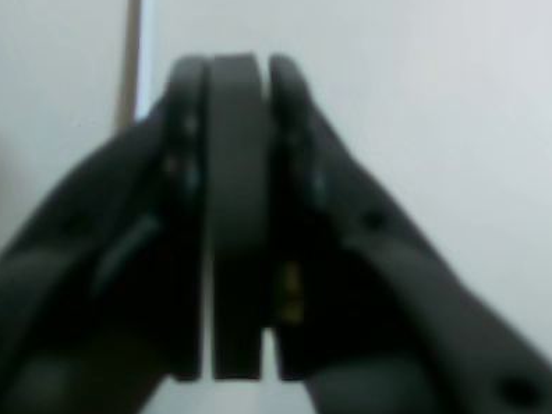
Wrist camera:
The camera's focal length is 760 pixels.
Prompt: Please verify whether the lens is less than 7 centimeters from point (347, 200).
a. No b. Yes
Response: a.

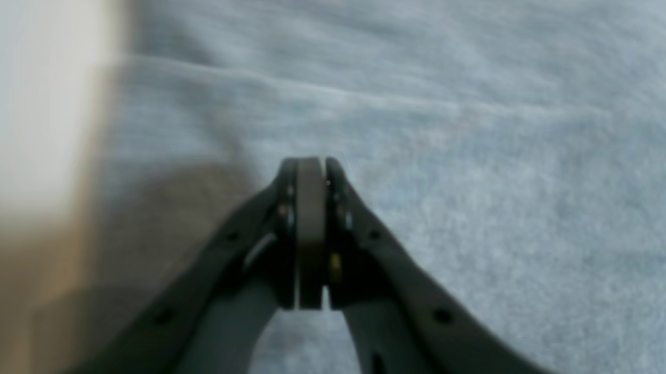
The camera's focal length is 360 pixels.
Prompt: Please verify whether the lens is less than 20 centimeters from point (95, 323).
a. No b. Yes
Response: b.

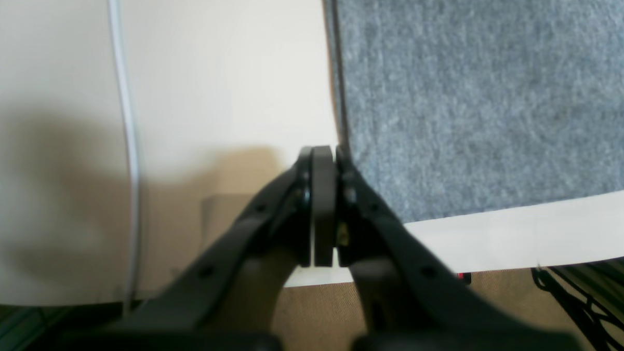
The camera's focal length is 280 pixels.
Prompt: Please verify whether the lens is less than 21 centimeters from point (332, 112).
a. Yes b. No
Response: a.

